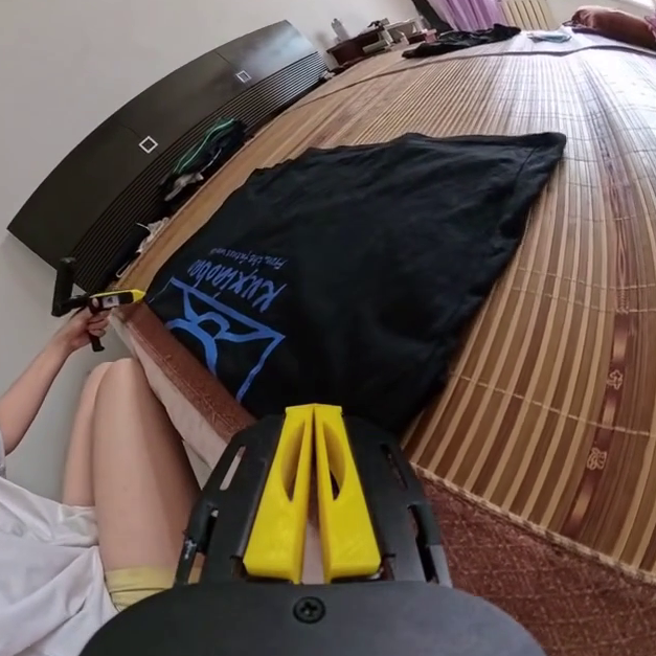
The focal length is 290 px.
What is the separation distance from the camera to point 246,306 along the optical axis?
41.0 cm

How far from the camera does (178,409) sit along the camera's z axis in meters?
0.416

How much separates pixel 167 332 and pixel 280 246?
10.49 inches

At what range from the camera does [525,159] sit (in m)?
0.312

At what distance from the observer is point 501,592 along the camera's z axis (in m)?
0.107

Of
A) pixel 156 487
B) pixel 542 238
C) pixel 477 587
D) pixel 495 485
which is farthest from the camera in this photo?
pixel 156 487

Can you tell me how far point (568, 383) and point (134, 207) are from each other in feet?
6.727

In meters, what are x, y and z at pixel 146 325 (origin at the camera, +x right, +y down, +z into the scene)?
(-0.404, -0.016, 0.589)

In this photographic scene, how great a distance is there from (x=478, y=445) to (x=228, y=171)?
133.4 centimetres

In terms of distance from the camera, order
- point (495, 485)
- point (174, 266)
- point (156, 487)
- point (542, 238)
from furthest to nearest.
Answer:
point (174, 266) → point (156, 487) → point (542, 238) → point (495, 485)

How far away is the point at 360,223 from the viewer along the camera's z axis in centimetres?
38.8

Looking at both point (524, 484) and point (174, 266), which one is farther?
point (174, 266)

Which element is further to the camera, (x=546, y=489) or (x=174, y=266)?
(x=174, y=266)

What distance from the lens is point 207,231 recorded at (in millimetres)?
715

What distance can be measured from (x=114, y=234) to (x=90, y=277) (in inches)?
11.46

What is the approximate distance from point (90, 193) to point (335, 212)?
5.804ft

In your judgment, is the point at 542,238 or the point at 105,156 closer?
the point at 542,238

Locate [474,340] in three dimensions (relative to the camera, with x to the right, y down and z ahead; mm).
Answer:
(118, 7, 223)

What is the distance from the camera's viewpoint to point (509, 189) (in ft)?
0.936

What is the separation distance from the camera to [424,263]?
0.276m

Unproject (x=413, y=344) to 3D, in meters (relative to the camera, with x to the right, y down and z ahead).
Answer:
(0.070, 0.012, 0.233)

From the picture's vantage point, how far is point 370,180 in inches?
17.78

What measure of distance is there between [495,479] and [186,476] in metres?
0.523
